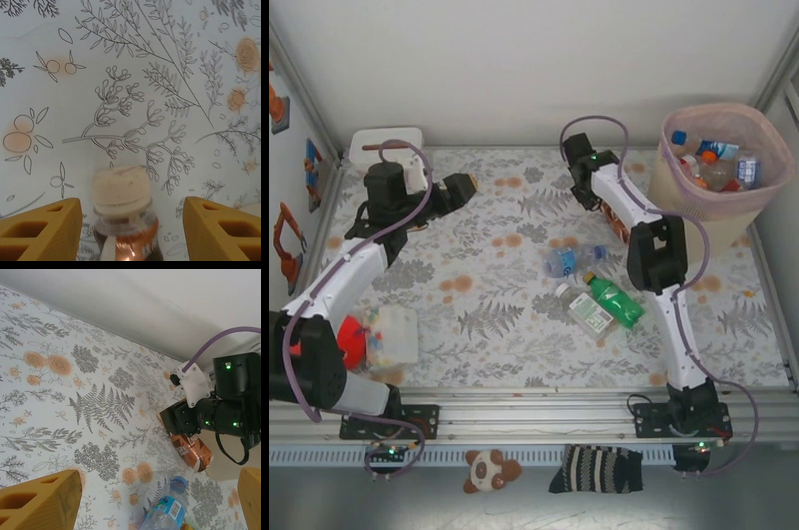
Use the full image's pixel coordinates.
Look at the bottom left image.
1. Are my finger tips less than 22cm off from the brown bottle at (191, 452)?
no
